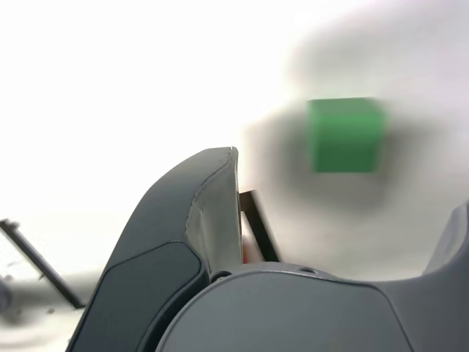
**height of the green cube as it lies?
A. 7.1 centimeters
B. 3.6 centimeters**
B

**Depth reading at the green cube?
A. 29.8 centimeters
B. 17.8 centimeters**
B

